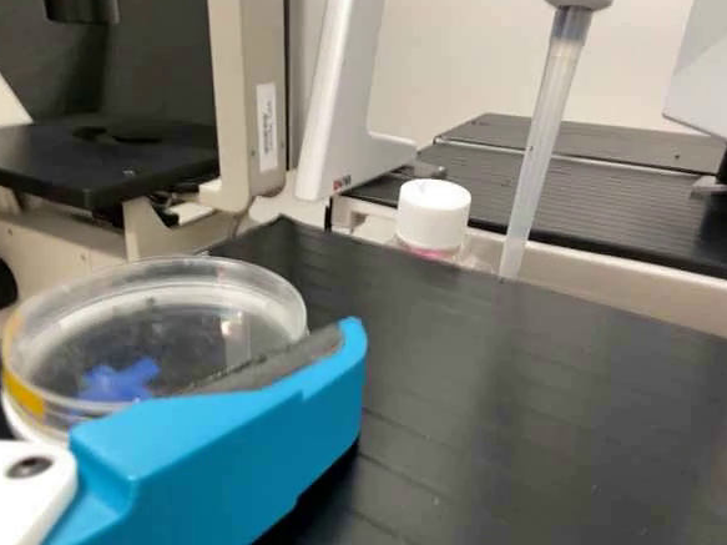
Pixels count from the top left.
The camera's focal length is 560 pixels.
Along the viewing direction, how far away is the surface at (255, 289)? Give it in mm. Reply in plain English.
The surface at (255, 289) sits 178 mm from the camera.
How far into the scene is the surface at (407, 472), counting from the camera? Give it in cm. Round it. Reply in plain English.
The z-distance from the camera to the surface at (407, 472) is 13 cm.
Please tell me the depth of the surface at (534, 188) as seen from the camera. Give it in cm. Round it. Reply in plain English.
The surface at (534, 188) is at a depth of 24 cm.
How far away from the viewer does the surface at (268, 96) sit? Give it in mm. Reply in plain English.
From the lens, the surface at (268, 96) is about 264 mm away.
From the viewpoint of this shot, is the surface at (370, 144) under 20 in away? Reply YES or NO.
YES
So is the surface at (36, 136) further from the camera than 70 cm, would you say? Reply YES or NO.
NO
